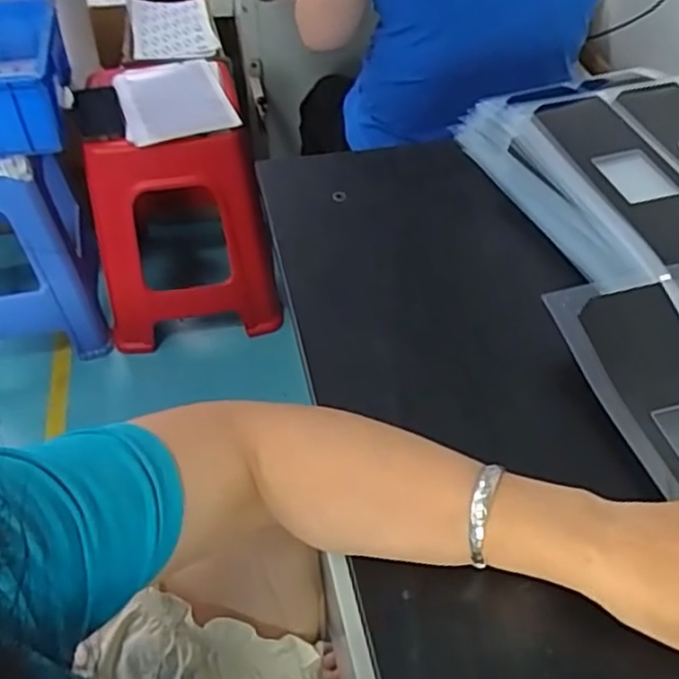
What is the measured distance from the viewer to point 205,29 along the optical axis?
1538 mm

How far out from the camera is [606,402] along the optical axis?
50.0cm

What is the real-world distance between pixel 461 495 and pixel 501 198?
33.2 centimetres

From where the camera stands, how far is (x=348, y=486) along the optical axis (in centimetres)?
42.0

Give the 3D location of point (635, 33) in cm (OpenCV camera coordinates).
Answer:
(62.7, -64.8, 152.7)

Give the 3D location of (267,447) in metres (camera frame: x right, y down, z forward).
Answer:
(-0.043, 0.064, 0.425)

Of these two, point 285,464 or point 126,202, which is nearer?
point 285,464

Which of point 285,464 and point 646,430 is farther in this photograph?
point 646,430

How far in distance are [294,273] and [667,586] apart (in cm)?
35.8

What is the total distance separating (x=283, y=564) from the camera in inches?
20.82

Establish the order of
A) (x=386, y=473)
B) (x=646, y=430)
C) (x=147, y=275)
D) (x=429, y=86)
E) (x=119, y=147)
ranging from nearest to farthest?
(x=386, y=473)
(x=646, y=430)
(x=429, y=86)
(x=119, y=147)
(x=147, y=275)

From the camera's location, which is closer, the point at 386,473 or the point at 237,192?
the point at 386,473

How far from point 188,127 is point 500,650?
3.540 ft

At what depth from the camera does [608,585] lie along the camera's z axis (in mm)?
390

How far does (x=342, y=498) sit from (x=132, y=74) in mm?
1174

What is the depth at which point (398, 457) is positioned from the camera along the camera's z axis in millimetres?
424

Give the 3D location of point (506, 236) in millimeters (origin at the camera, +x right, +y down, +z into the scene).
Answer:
(143, -88, 620)

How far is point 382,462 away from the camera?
42.2 cm

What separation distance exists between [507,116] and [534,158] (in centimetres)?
7.8

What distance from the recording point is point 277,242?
61.9cm

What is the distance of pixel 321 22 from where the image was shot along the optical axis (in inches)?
40.69

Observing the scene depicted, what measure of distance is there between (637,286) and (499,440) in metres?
0.157

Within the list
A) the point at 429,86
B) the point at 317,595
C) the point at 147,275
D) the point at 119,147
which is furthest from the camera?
the point at 147,275
